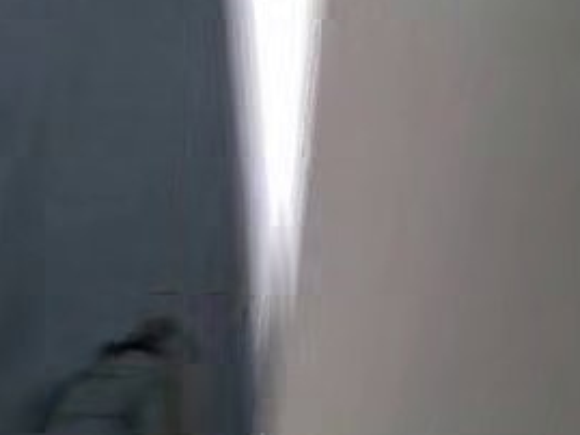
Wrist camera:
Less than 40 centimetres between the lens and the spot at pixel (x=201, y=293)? yes
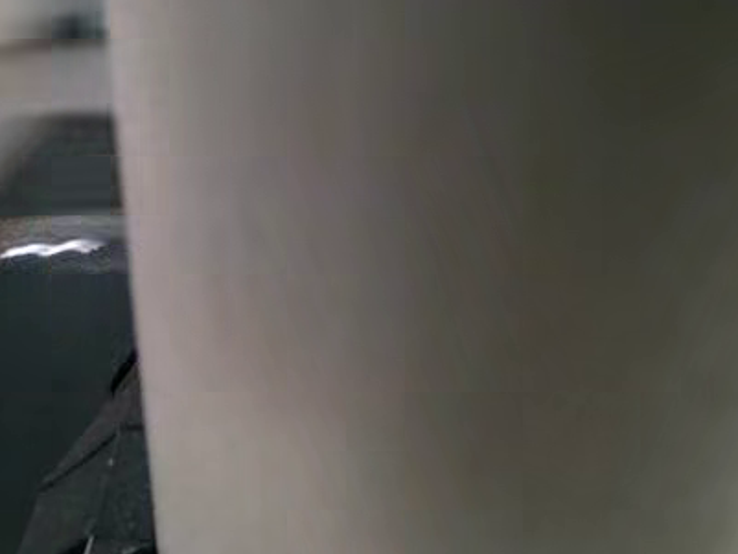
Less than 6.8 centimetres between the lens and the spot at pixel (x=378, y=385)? yes
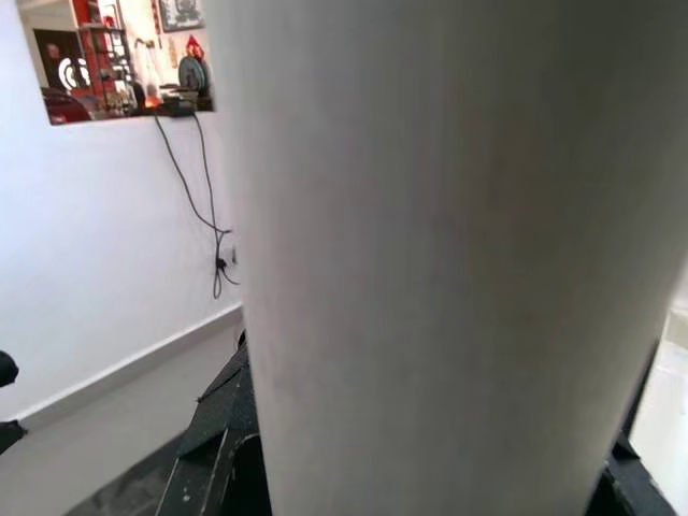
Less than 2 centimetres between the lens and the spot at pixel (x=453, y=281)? no
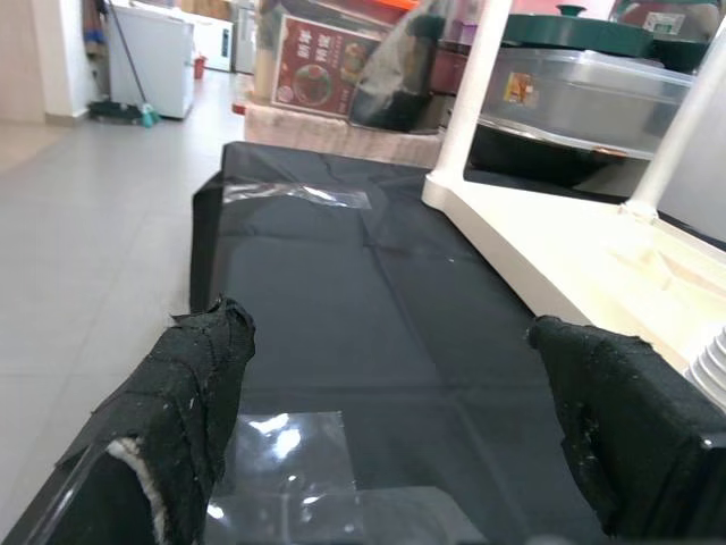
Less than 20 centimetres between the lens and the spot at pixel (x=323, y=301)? no
